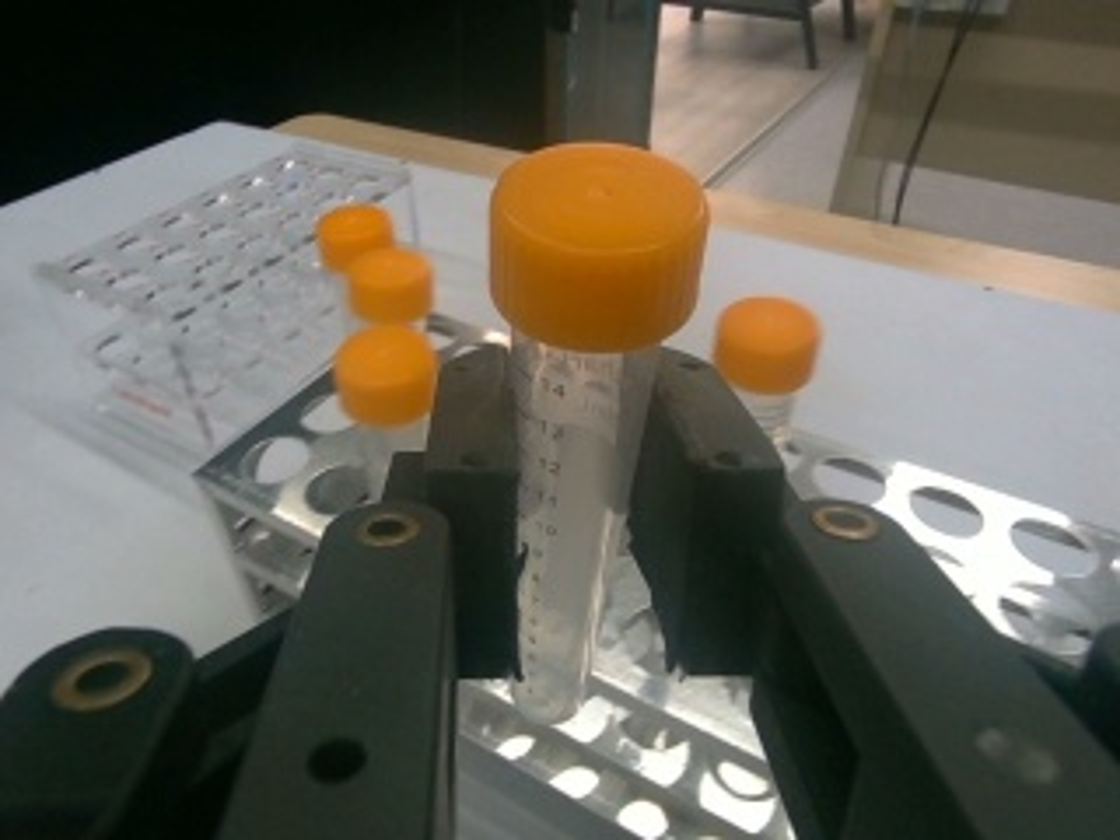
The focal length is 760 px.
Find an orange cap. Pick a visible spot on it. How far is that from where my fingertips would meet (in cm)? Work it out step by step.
Where the fingertips would meet: at (577, 464), depth ≈ 11.2 cm
Orange cap: at (596, 201), depth ≈ 6.6 cm
Forward = object depth − fingertip depth = 6.6 − 11.2 = -4.6 cm
Right of the fingertips ≈ -0.2 cm
Down from the fingertips ≈ -2.5 cm
Distance = √(forward² + right² + down²) = √((-4.6)² + (-0.2)² + (-2.5)²) = 5.2 cm
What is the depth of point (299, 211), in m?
0.349
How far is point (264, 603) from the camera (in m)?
0.244
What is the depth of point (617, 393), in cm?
7.7
